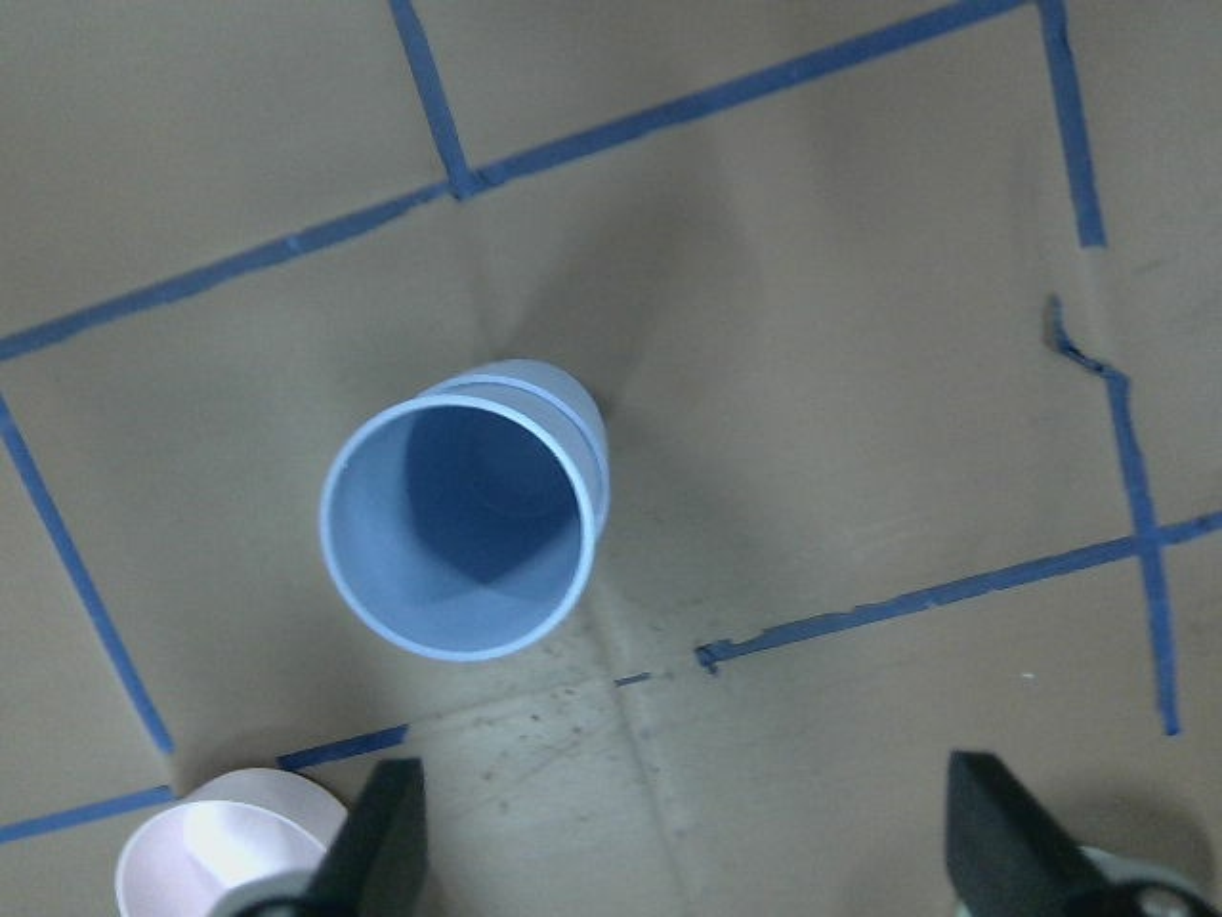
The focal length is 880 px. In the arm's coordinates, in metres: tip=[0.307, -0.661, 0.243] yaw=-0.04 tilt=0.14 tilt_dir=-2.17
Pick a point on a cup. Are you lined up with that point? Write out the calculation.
Cup: pixel (468, 497)
Spot straight below the gripper: (682, 476)
Gap right in the picture: about -0.090 m
Gap up in the picture: about -0.003 m
Picture right, in the arm's axes = (cos(yaw), sin(yaw)) = (cos(-0.04), sin(-0.04)) = (0.999, -0.040)
Picture up, in the arm's axes = (-sin(yaw), cos(yaw)) = (0.040, 0.999)
Move = gap right * picture right + gap up * picture up = -0.090 * (0.999, -0.040) + (-0.003) * (0.040, 0.999) = (-0.090, 0.001) m
Goal = tip + move = (0.307, -0.661) + (-0.090, 0.001) = (0.217, -0.660) m
Distance to move = sqrt((-0.090)^2 + 0.001^2) = 0.090 m
Lined up (within 0.02 m)? 0.090 >= 0.02, so no
